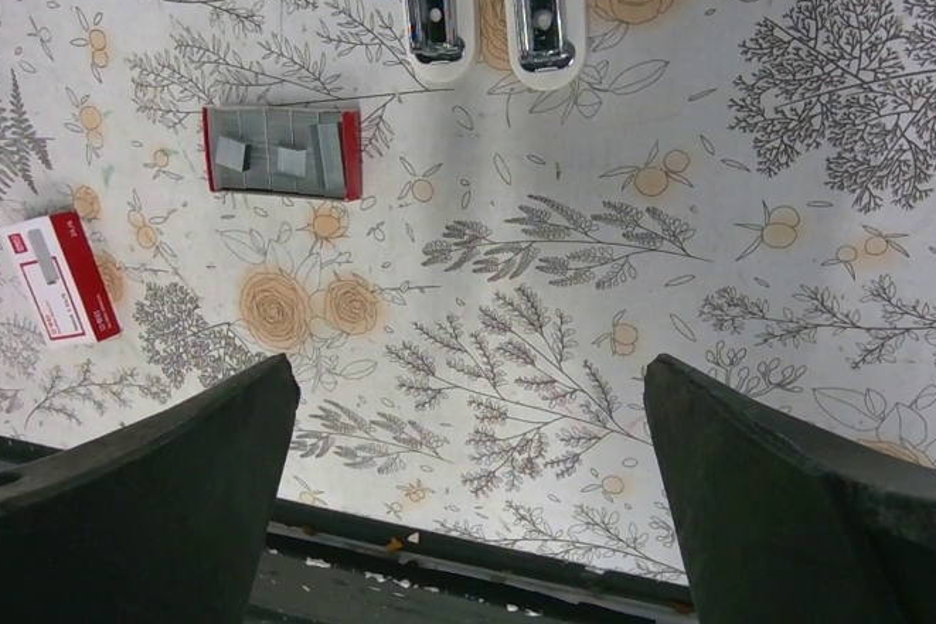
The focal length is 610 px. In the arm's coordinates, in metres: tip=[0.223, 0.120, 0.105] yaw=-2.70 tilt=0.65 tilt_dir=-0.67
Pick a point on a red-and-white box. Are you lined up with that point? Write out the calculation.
Red-and-white box: pixel (47, 244)
Spot straight below the gripper: (553, 266)
Error right in the picture: about -0.251 m
Error up in the picture: about -0.003 m
Picture right, in the arm's axes = (cos(yaw), sin(yaw)) = (cos(-2.70), sin(-2.70)) = (-0.904, -0.427)
Picture up, in the arm's axes = (-sin(yaw), cos(yaw)) = (0.427, -0.904)
Move = error right * picture right + error up * picture up = -0.251 * (-0.904, -0.427) + (-0.003) * (0.427, -0.904) = (0.226, 0.110) m
New position = tip + move = (0.223, 0.120) + (0.226, 0.110) = (0.449, 0.230) m
Distance to move = sqrt(0.226^2 + 0.110^2) = 0.251 m
Lined up (within 0.02 m)? 0.251 >= 0.02, so no
